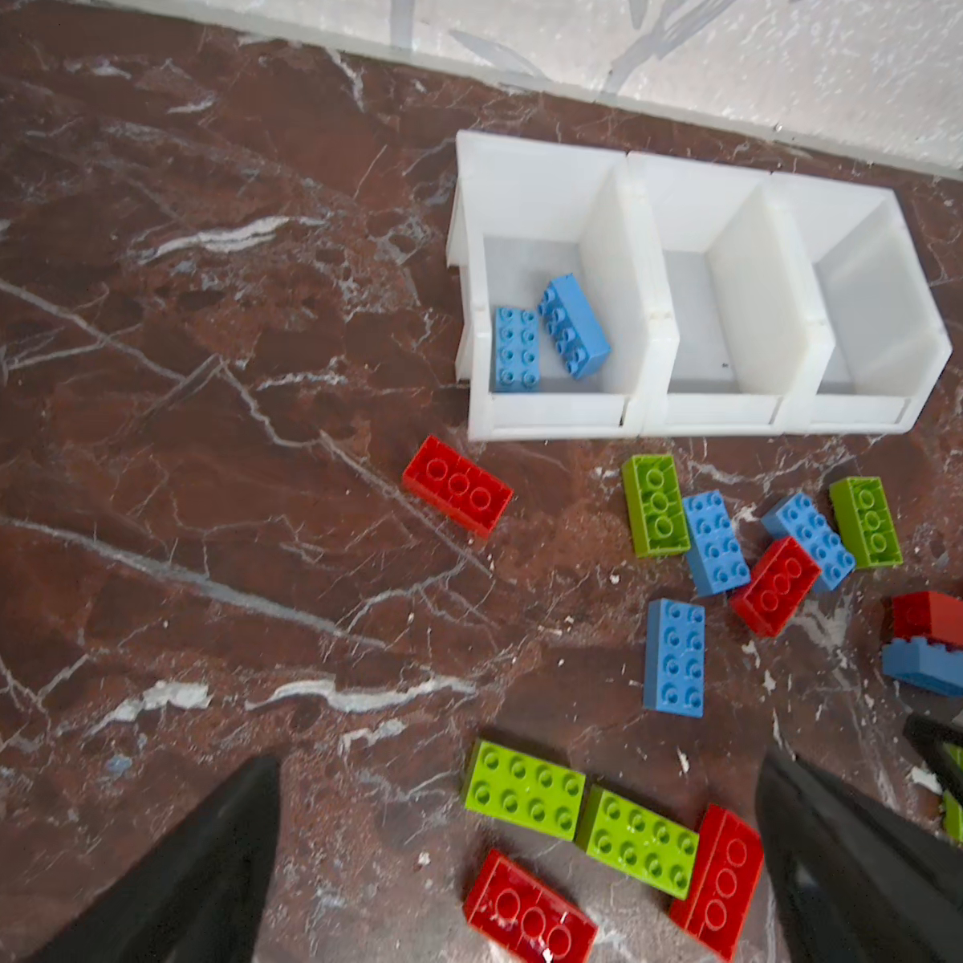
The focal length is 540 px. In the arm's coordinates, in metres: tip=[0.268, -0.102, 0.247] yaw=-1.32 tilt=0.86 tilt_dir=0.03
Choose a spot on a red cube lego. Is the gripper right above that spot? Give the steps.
Red cube lego: pixel (517, 911)
Spot straight below the gripper: (409, 731)
Gap right in the image ≈ 0.057 m
Gap up in the image ≈ -0.081 m
Image right, in the arm's axes = (cos(yaw), sin(yaw)) = (cos(-1.32), sin(-1.32)) = (0.248, -0.969)
Image up, in the arm's axes = (-sin(yaw), cos(yaw)) = (0.969, 0.248)
Move = gap right * image right + gap up * image up = 0.057 * (0.248, -0.969) + (-0.081) * (0.969, 0.248) = (-0.064, -0.075) m
Goal = tip + move = (0.268, -0.102) + (-0.064, -0.075) = (0.204, -0.177) m
Distance to move = sqrt((-0.064)^2 + (-0.075)^2) = 0.099 m
Lined up (within 0.02 m)? 0.099 >= 0.02, so no
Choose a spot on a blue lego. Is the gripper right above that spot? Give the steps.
Blue lego: pixel (677, 623)
Spot straight below the gripper: (409, 731)
Gap right in the image ≈ 0.166 m
Gap up in the image ≈ 0.057 m
Image right, in the arm's axes = (cos(yaw), sin(yaw)) = (cos(-1.32), sin(-1.32)) = (0.248, -0.969)
Image up, in the arm's axes = (-sin(yaw), cos(yaw)) = (0.969, 0.248)
Move = gap right * image right + gap up * image up = 0.166 * (0.248, -0.969) + 0.057 * (0.969, 0.248) = (0.096, -0.147) m
Goal = tip + move = (0.268, -0.102) + (0.096, -0.147) = (0.364, -0.249) m
Distance to move = sqrt(0.096^2 + (-0.147)^2) = 0.176 m
Lined up (within 0.02 m)? 0.176 >= 0.02, so no
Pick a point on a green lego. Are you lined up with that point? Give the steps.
Green lego: pixel (635, 840)
Spot straight below the gripper: (409, 731)
Gap right in the image ≈ 0.127 m
Gap up in the image ≈ -0.055 m
Image right, in the arm's axes = (cos(yaw), sin(yaw)) = (cos(-1.32), sin(-1.32)) = (0.248, -0.969)
Image up, in the arm's axes = (-sin(yaw), cos(yaw)) = (0.969, 0.248)
Move = gap right * image right + gap up * image up = 0.127 * (0.248, -0.969) + (-0.055) * (0.969, 0.248) = (-0.022, -0.137) m
Goal = tip + move = (0.268, -0.102) + (-0.022, -0.137) = (0.246, -0.239) m
Distance to move = sqrt((-0.022)^2 + (-0.137)^2) = 0.139 m
Lined up (within 0.02 m)? 0.139 >= 0.02, so no
